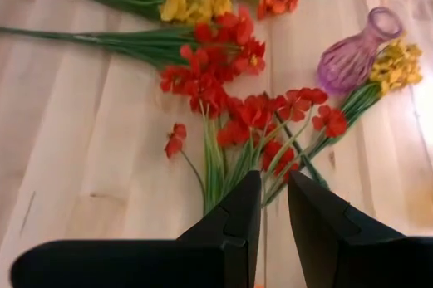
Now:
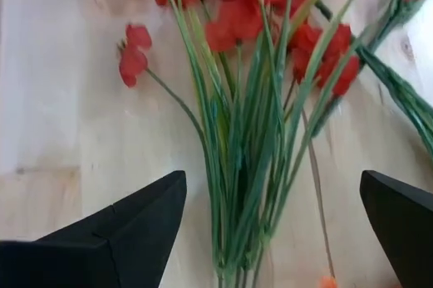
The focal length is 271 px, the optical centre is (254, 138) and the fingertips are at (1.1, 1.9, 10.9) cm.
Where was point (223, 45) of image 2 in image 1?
[225, 144]
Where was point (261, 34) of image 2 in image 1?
[247, 141]
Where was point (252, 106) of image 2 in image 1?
[236, 180]
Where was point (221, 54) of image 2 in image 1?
[223, 148]
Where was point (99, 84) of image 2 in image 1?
[148, 152]
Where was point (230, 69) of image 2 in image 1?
[227, 157]
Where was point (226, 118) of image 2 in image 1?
[220, 185]
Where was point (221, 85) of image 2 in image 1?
[220, 166]
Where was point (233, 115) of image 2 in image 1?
[224, 184]
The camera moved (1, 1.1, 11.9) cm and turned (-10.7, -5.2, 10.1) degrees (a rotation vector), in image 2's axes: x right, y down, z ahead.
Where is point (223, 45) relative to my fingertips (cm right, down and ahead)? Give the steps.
Same point in image 1: (225, 144)
Lens distortion: small
With the camera's turn undone = (225, 144) rotated by (10.7, 5.2, -10.1) degrees = (246, 96)
Disparity in y = 96 - 45 = 51 px
Pixels from centre = 96 - 138 = -42 px
Depth = (focal length * move down - pixels from centre * move ahead) / disparity = (271 * 1.1 - (-42) * 11.9) / 51 = (298.1 - (-499.8)) / 51 = 797.9 / 51 = 15.6 cm
Right of the camera = (x - centre x) * depth / focal length = (223 - 254) * 15.6 / 271 = -1.8 cm
Down from the camera = (y - centre y) * depth / focal length = (45 - 138) * 15.6 / 271 = -5.4 cm
From the fingertips = (right, down, depth) - fingertips = (-1.8, -5.4, 15.6) - (1.1, 1.9, 10.9) = (-2.9, -7.3, 4.7) cm
Is that point where the fingertips would close? no
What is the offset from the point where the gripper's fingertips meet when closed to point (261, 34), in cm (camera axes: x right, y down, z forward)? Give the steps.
Same point in image 1: (247, 141)
Lens distortion: small
With the camera's turn undone = (247, 141) rotated by (10.7, 5.2, -10.1) degrees = (268, 89)
Disparity in y = 89 - 34 = 55 px
Pixels from centre = 89 - 138 = -49 px
Depth = (focal length * move down - pixels from centre * move ahead) / disparity = (271 * 1.1 - (-49) * 11.9) / 55 = (298.1 - (-583.1)) / 55 = 881.2 / 55 = 16.0 cm
Right of the camera = (x - centre x) * depth / focal length = (261 - 254) * 16.0 / 271 = 0.4 cm
Down from the camera = (y - centre y) * depth / focal length = (34 - 138) * 16.0 / 271 = -6.1 cm
From the fingertips = (right, down, depth) - fingertips = (0.4, -6.1, 16.0) - (1.1, 1.9, 10.9) = (-0.7, -8.0, 5.1) cm
Is that point where the fingertips would close? no
